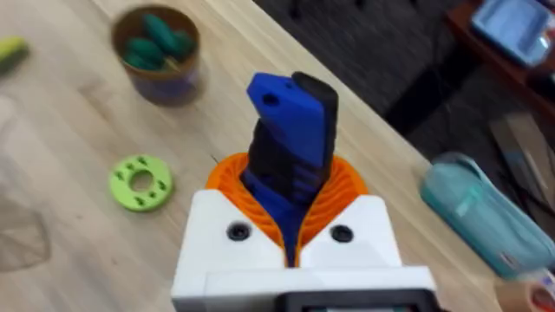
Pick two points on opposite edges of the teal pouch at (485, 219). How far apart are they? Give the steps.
Actual span ~ 10.8 cm
Edge pixels: (465, 240), (507, 198)
Span in the image = sqrt((507 - 465)**2 + (240 - 198)**2) = 59 px
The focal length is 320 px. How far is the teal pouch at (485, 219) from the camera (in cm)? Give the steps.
Distance from the camera = focal length * actual span / span in the image = 320 * 10.8 / 59 = 58.6 cm
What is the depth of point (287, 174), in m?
0.176
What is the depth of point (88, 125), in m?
0.532
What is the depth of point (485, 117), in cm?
218.0
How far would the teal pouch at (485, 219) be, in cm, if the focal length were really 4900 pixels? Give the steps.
Distance from the camera = focal length * actual span / span in the image = 4900 * 10.8 / 59 = 896.9 cm
